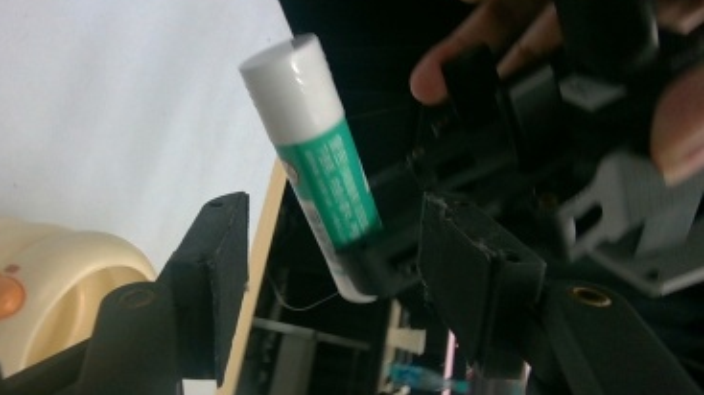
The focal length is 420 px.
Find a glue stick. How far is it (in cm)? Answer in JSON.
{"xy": [286, 73], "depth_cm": 11.8}
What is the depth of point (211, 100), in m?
0.422
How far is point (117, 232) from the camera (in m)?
0.320
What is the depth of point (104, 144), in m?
0.300
